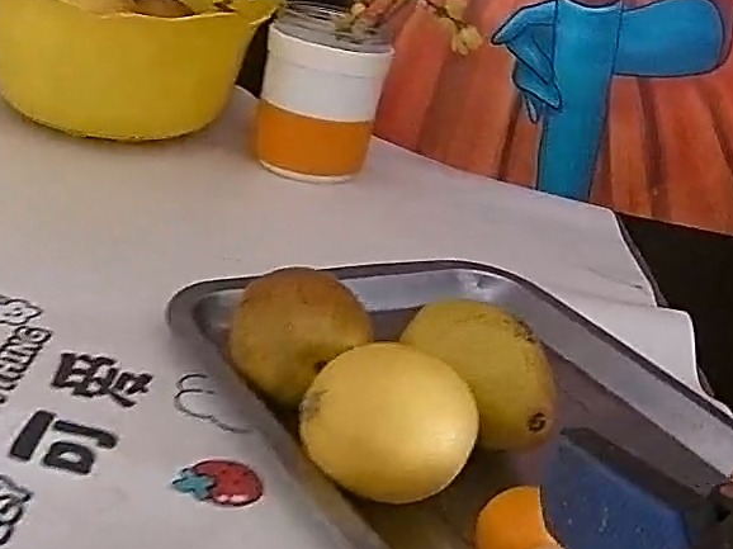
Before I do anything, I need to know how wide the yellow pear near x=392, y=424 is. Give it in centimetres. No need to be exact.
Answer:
6 centimetres
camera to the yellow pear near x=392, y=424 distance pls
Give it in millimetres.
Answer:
288 millimetres
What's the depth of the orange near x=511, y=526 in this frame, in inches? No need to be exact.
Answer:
10 inches
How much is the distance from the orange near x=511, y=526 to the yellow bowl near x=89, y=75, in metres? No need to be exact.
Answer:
0.38 metres
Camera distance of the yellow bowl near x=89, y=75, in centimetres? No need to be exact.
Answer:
56 centimetres
